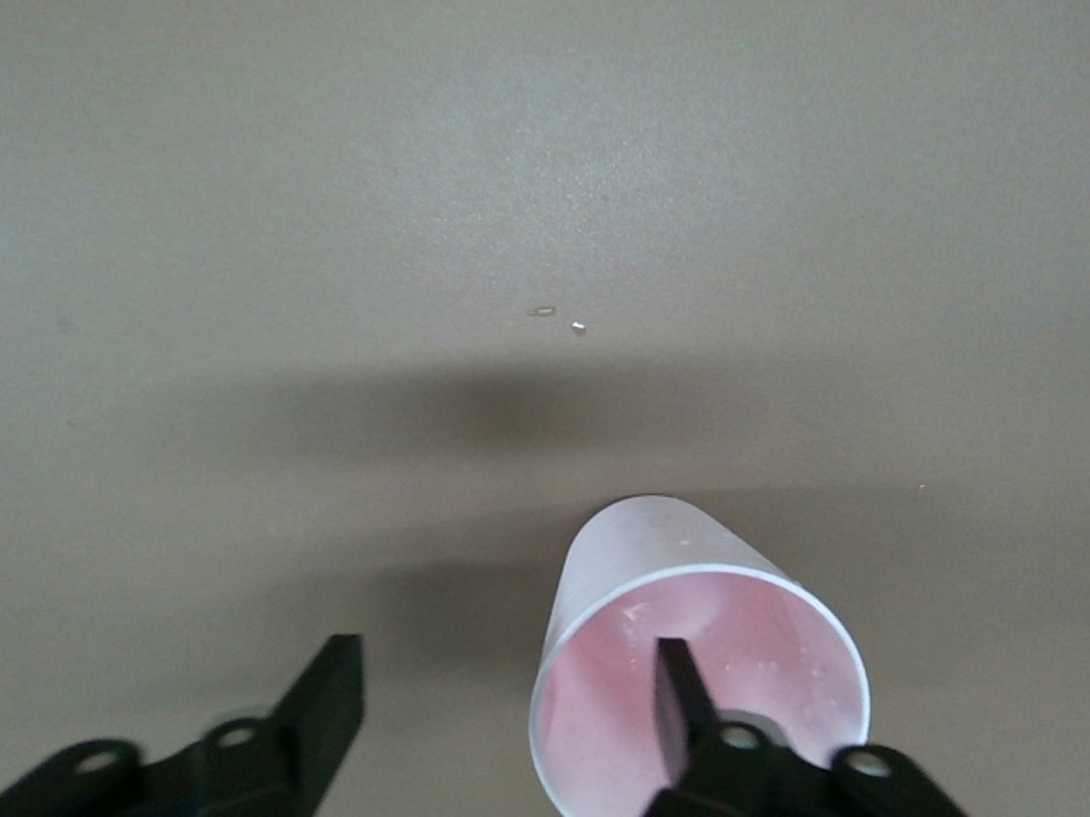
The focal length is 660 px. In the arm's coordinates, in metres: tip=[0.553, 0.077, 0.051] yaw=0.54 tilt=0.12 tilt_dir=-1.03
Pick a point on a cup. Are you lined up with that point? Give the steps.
Cup: at (656, 571)
Spot straight below the gripper: (519, 564)
Offset right in the picture ≈ 0.033 m
Offset up in the picture ≈ 0.035 m
Picture right, in the arm's axes = (cos(yaw), sin(yaw)) = (cos(0.54), sin(0.54)) = (0.858, 0.514)
Picture up, in the arm's axes = (-sin(yaw), cos(yaw)) = (-0.514, 0.858)
Move = offset right × picture right + offset up × picture up = 0.033 × (0.858, 0.514) + 0.035 × (-0.514, 0.858) = (0.010, 0.047) m
New position = tip + move = (0.553, 0.077) + (0.010, 0.047) = (0.563, 0.124) m
Length of the move = √(0.010² + 0.047²) = 0.048 m
Lined up (within 0.02 m)? 0.048 ≥ 0.02, so no
